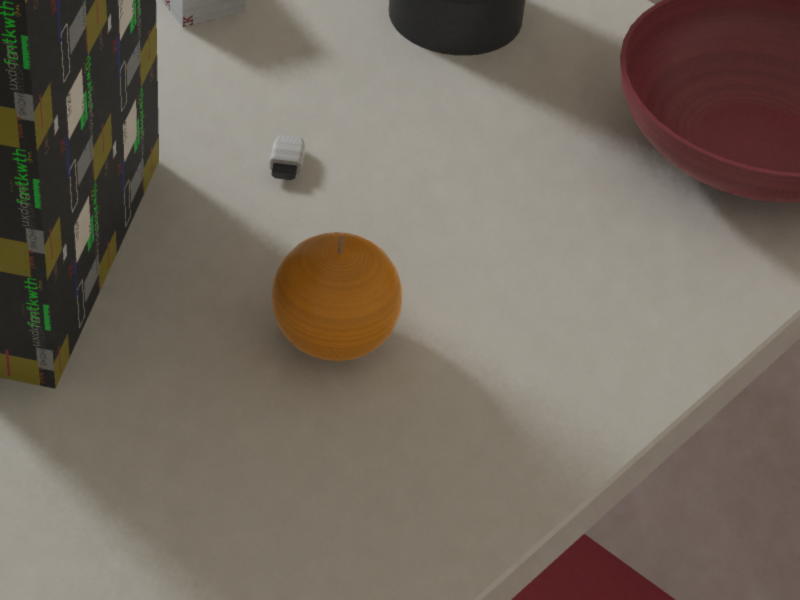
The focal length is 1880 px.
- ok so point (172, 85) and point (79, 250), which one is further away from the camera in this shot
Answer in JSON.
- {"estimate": "point (172, 85)"}
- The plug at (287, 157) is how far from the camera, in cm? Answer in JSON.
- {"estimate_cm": 109.9}
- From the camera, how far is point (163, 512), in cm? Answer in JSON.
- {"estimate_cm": 91.9}
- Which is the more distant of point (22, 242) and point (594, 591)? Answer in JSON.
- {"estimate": "point (594, 591)"}
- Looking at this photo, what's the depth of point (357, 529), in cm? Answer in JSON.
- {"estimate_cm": 92.0}
